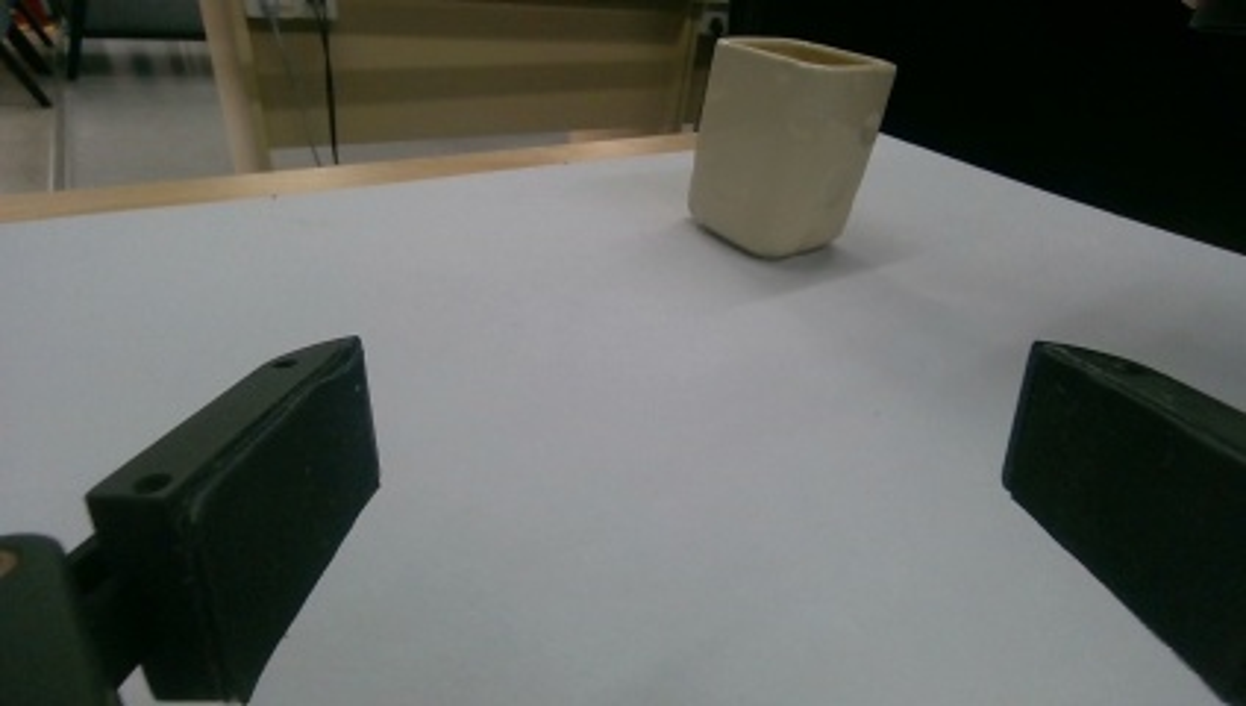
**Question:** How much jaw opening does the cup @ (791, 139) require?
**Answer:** ~96mm

